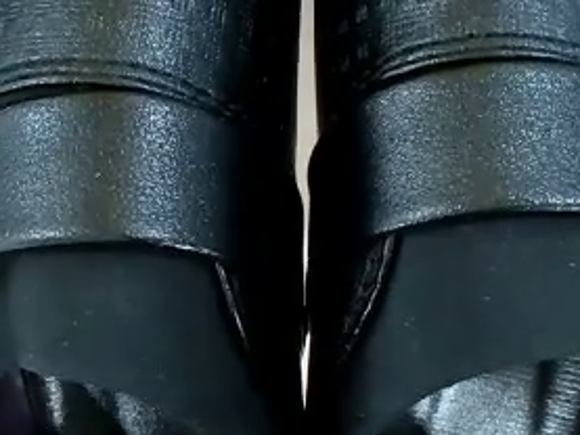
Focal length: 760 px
From this vantage point, how far off is pixel 424,53, in cm? Leave out the unit. -> 10.4
From this vantage point, how far off is pixel 36,323, in cm? Leave out the unit. -> 9.7
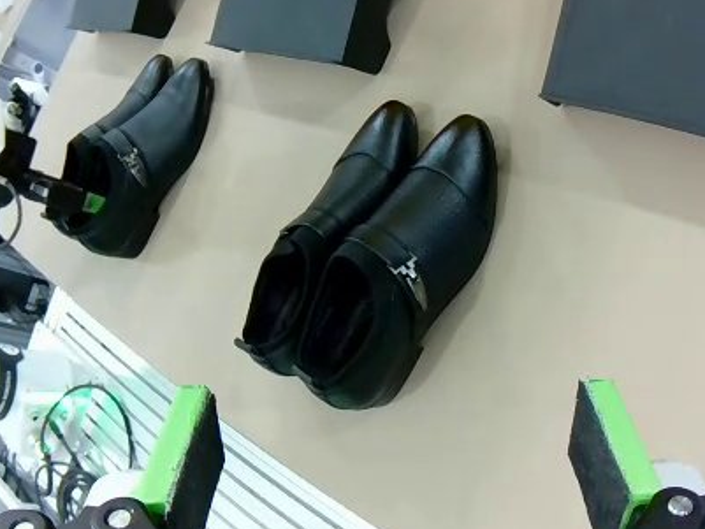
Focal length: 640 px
From this vantage point, how far off is pixel 549,452, in cm? Leave out the unit. -> 47.1
From this vantage point, how far off is pixel 401,111, in cm? Leave out the unit. -> 57.6
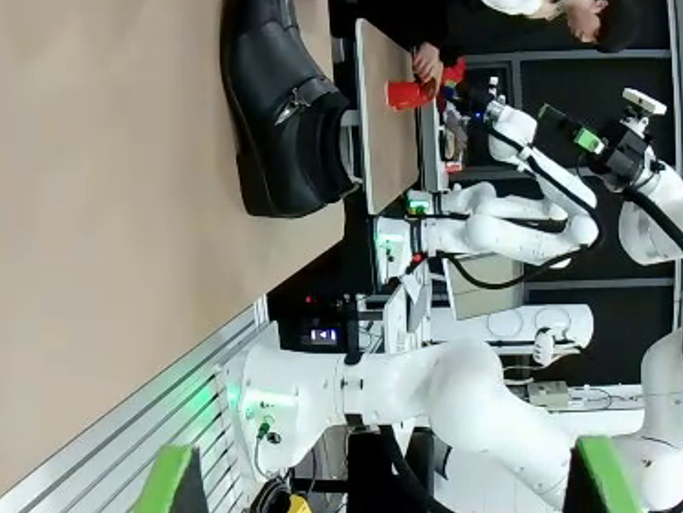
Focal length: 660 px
From this vantage point, how far off is pixel 658,306, in cm? Leave out the unit. -> 464.9
From this vantage point, how far off is pixel 594,92, in cm? Leave out the unit. -> 468.2
